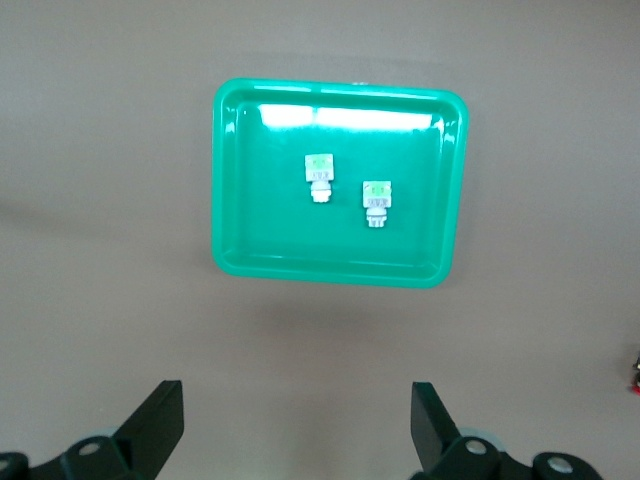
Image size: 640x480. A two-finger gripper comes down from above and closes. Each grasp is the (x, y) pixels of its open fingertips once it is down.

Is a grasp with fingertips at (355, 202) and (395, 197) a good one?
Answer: Yes

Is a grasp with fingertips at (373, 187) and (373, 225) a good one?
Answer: No

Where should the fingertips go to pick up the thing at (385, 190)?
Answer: [[354, 203], [395, 203]]

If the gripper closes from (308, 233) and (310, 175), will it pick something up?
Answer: No

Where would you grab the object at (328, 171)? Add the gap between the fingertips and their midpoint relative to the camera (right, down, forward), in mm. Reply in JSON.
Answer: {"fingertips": [[300, 178], [340, 177]], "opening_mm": 56, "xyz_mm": [-4, -92, 536]}

